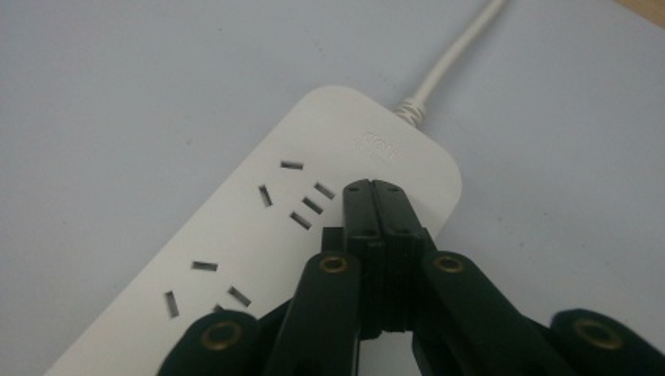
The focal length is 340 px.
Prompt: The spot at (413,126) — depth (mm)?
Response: 143 millimeters.

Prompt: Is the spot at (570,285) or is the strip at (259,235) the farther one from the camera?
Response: The spot at (570,285).

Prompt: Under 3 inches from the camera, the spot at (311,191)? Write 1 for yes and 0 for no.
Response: 0

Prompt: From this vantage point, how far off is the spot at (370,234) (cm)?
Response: 7.6 centimeters.

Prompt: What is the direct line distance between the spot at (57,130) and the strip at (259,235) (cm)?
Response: 11.4 centimeters.

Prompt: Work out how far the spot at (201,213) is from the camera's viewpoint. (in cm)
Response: 11.5 centimeters.

